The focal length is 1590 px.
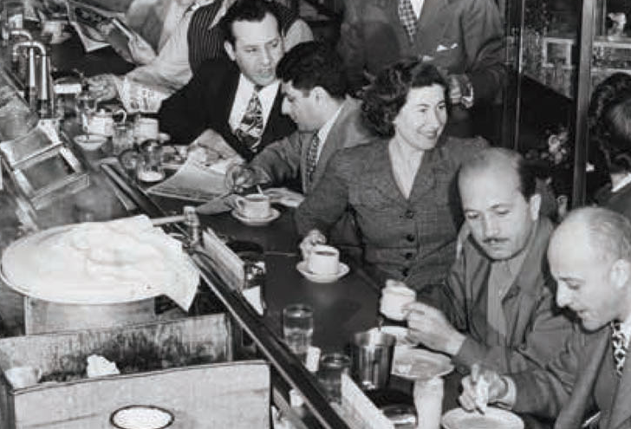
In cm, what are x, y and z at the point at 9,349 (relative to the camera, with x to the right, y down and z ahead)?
(-67, 30, 349)

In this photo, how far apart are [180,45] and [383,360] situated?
10.6ft

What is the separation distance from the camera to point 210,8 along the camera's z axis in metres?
6.44

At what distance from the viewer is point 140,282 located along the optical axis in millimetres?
3710

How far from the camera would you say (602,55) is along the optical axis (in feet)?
20.5

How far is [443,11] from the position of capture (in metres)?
6.35

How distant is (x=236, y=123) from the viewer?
5816 millimetres

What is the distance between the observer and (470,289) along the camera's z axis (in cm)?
422

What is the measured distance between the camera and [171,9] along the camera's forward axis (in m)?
6.94

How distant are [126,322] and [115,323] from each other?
5 centimetres

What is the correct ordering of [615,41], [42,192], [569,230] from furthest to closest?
[615,41], [42,192], [569,230]

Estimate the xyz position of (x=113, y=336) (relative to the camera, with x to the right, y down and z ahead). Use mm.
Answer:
(-452, 274, 3568)

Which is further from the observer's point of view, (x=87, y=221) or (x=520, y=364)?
(x=87, y=221)

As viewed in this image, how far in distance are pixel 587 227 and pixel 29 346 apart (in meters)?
1.24

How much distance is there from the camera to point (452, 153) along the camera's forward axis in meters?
4.68

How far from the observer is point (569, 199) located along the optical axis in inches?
247

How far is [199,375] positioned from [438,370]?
1.97ft

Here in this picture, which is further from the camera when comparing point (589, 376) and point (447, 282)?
point (447, 282)

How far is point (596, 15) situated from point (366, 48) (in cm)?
104

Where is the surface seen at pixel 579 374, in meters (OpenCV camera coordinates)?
(0.58, 0.36, 3.55)

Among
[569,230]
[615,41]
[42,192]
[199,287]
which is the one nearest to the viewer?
[569,230]

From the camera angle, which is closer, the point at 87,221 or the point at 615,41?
the point at 87,221

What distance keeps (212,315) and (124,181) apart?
1273 mm
